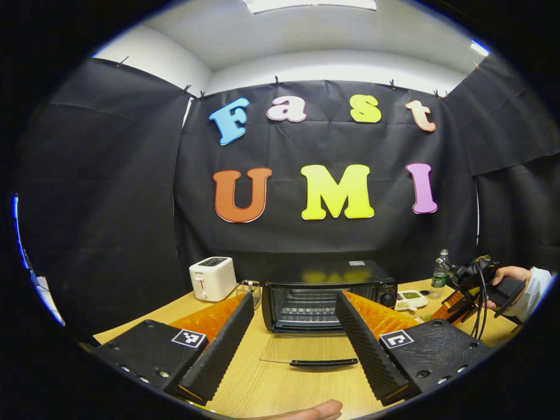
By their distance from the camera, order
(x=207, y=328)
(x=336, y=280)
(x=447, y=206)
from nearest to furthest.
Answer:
(x=207, y=328) → (x=336, y=280) → (x=447, y=206)

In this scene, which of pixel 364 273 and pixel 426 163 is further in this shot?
pixel 426 163

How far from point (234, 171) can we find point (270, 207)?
0.282 metres

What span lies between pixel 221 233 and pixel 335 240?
21.47 inches

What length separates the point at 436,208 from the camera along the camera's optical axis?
0.683m

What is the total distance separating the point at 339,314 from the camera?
121mm

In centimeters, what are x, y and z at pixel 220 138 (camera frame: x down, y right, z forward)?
(-46.1, -34.5, 95.6)

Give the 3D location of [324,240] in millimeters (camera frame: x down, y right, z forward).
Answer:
(150, 194, 789)

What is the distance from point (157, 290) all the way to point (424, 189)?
144.5cm

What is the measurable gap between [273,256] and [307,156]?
0.556 metres

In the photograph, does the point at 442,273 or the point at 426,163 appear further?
the point at 426,163

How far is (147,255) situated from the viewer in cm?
70.2

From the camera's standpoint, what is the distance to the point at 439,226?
0.673 metres

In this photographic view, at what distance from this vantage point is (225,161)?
92.6 cm

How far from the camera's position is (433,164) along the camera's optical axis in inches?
26.78

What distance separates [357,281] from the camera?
368 mm

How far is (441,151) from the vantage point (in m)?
0.662
